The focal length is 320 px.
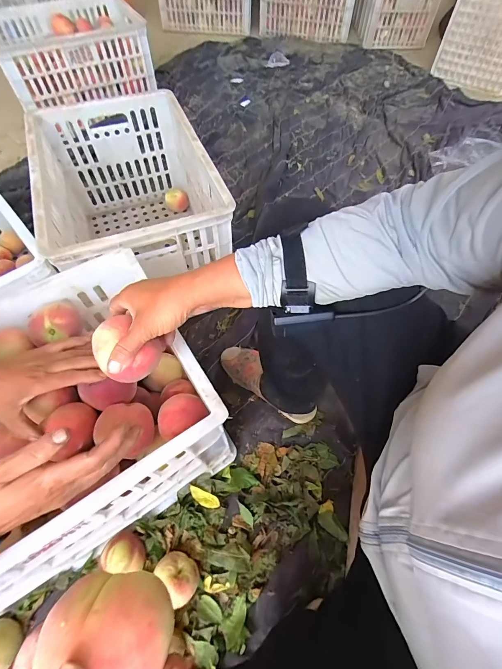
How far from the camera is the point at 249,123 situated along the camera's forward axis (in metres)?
1.312

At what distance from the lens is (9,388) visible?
414 mm

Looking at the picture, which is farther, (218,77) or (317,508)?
(218,77)

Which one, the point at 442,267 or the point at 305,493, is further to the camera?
the point at 305,493

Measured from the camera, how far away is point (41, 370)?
1.410 ft

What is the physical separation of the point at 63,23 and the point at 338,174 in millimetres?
1061

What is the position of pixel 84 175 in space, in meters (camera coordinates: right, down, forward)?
(-0.475, -0.456, 0.916)

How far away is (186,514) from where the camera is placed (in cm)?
61.0

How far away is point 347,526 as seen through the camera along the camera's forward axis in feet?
2.014

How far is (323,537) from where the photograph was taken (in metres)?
0.603

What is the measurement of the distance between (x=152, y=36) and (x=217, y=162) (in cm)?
127.2

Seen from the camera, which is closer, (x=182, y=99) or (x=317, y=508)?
(x=317, y=508)

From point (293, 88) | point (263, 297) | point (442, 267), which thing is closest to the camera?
point (442, 267)

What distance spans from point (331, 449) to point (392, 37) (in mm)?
2068

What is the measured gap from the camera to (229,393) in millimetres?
763

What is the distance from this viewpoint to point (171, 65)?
4.933ft

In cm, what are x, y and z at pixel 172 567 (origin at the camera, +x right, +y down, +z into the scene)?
(-13.2, 39.3, 55.5)

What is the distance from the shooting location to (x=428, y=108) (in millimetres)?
1361

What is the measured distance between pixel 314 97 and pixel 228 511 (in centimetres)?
168.4

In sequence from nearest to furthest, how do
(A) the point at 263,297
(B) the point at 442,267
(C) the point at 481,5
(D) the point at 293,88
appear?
(B) the point at 442,267
(A) the point at 263,297
(C) the point at 481,5
(D) the point at 293,88

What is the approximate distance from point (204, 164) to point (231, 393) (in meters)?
0.516

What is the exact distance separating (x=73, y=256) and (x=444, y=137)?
4.662 feet

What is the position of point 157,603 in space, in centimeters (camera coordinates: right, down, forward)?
(-5.8, 16.8, 20.7)
